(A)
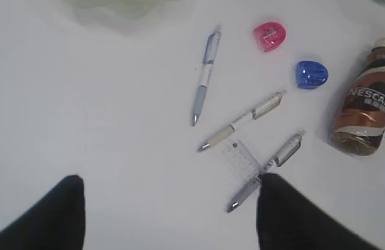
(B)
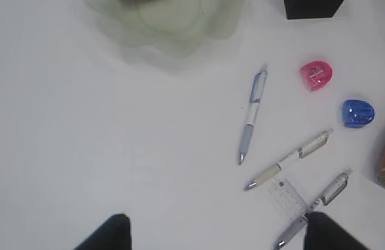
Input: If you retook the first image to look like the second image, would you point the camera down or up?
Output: up
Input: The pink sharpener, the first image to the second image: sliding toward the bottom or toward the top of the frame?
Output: toward the bottom
